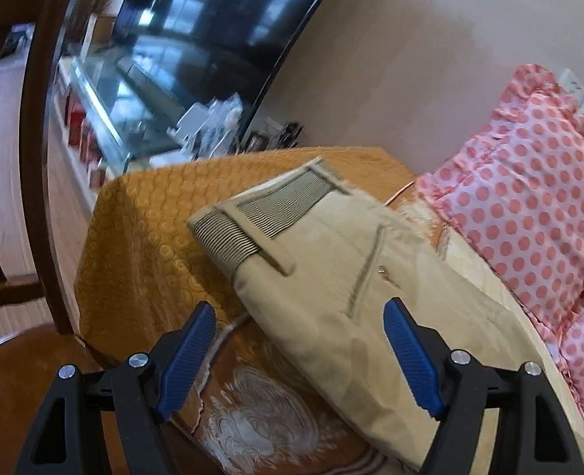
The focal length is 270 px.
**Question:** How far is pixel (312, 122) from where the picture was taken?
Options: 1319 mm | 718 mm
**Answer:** 718 mm

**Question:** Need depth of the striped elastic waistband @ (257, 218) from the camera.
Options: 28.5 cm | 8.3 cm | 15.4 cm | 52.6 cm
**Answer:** 15.4 cm

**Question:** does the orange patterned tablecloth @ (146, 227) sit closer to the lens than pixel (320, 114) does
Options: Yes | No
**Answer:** Yes

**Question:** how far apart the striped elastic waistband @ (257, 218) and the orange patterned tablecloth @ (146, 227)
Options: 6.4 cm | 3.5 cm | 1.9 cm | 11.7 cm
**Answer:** 6.4 cm

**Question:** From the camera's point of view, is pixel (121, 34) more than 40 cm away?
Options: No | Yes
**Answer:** Yes

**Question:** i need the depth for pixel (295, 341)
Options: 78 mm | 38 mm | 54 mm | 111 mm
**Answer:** 111 mm

